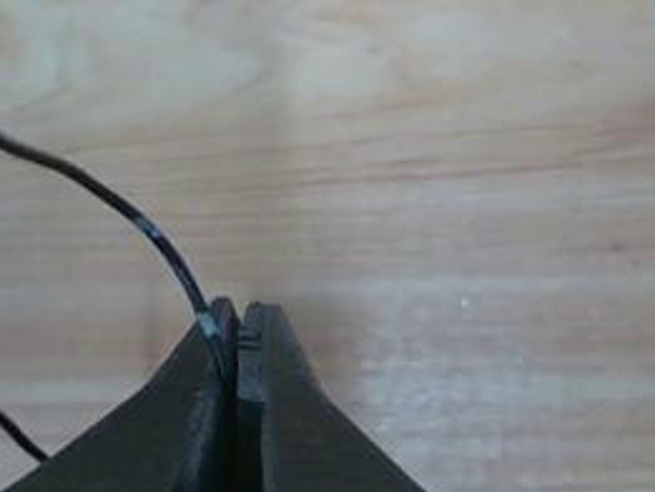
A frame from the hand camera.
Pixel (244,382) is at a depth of 0.11 m.
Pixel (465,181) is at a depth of 0.16 m.
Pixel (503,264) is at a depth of 0.16 m.
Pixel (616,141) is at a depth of 0.17 m.
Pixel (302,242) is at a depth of 0.16 m.
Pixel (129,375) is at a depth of 0.16 m.
